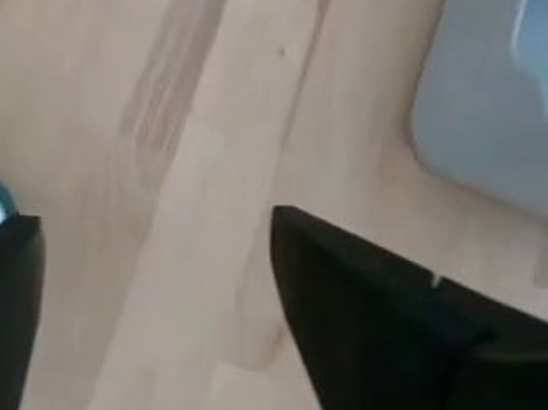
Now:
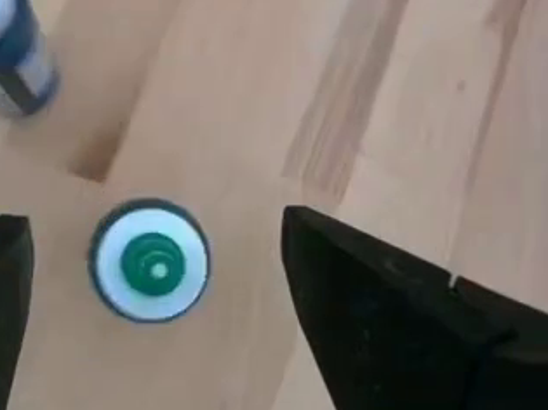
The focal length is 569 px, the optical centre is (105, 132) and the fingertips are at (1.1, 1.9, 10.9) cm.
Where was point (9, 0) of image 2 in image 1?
out of view
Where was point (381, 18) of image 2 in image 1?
out of view
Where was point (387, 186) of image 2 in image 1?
[214, 143]
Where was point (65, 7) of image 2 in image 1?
out of view
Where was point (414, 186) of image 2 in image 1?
[238, 142]
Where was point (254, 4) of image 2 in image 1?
out of view
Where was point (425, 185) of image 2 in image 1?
[248, 140]
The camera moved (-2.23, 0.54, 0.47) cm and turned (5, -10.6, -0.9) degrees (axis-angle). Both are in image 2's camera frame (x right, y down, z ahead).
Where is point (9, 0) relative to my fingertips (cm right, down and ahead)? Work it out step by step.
In image 1: out of view, so can't triangulate
Depth by eye: about 16.1 cm
Right of the camera = (x - centre x) * depth / focal length = (9 - 105) * 16.1 / 569 = -2.7 cm
Down from the camera = (y - centre y) * depth / focal length = (0 - 132) * 16.1 / 569 = -3.7 cm
From the fingertips = (right, down, depth) - fingertips = (-2.7, -3.7, 16.1) - (1.1, 1.9, 10.9) = (-3.8, -5.6, 5.2) cm
If I closed now, would that point be between the fingertips? no
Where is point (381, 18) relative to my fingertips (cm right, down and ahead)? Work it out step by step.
In image 1: out of view, so can't triangulate
Depth by eye: about 24.5 cm
Right of the camera = (x - centre x) * depth / focal length = (381 - 105) * 24.5 / 569 = 11.9 cm
Down from the camera = (y - centre y) * depth / focal length = (18 - 132) * 24.5 / 569 = -4.9 cm
From the fingertips = (right, down, depth) - fingertips = (11.9, -4.9, 24.5) - (1.1, 1.9, 10.9) = (10.8, -6.8, 13.6) cm
If I closed now, would that point be between the fingertips? no
